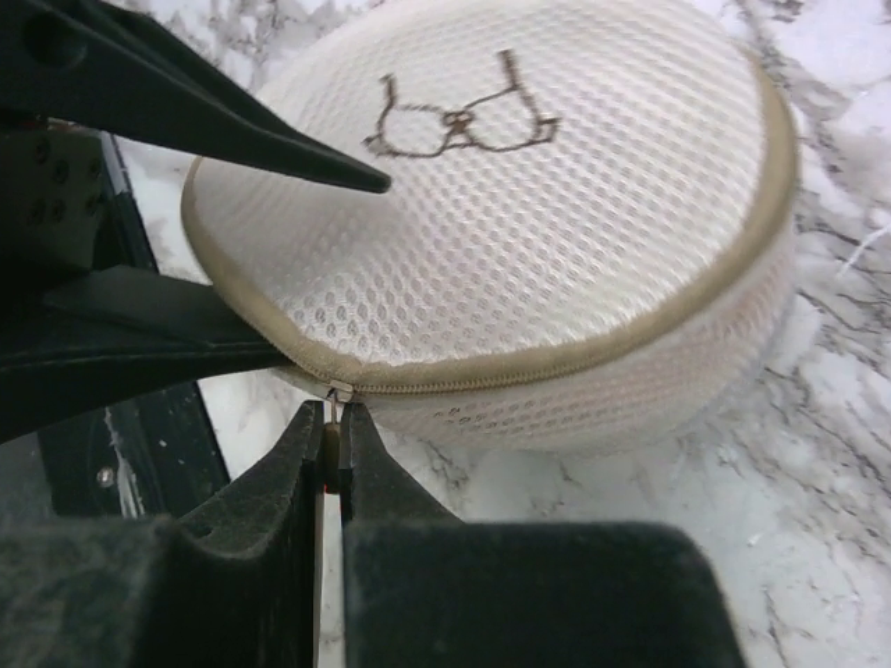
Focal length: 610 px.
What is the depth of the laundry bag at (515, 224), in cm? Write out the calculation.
Actual size ~ 15.6 cm
Edges: (184, 224), (791, 224)
Size in the image = 791 - 184 = 607 px
Depth = focal length * actual size / size in the image = 610 * 15.6 / 607 = 15.7 cm
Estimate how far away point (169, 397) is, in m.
0.368
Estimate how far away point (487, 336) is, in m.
0.141
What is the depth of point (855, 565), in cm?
21.1
